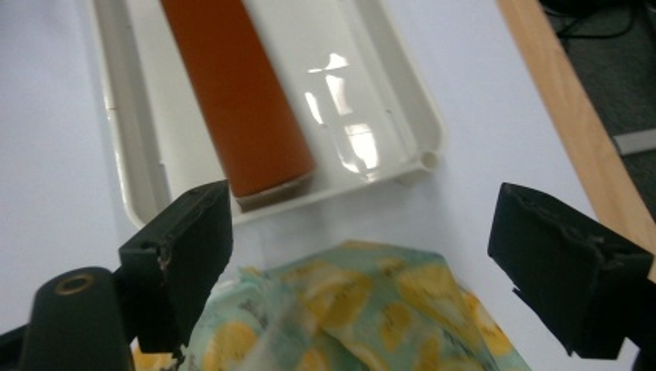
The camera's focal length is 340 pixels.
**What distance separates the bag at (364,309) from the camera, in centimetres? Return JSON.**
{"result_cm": 19}

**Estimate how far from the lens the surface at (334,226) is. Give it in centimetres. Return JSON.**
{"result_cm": 24}

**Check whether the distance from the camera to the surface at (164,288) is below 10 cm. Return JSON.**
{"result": true}

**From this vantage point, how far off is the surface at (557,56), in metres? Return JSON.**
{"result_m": 0.36}

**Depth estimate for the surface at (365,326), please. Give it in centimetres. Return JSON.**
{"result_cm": 19}

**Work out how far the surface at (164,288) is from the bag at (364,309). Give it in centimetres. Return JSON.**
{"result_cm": 15}

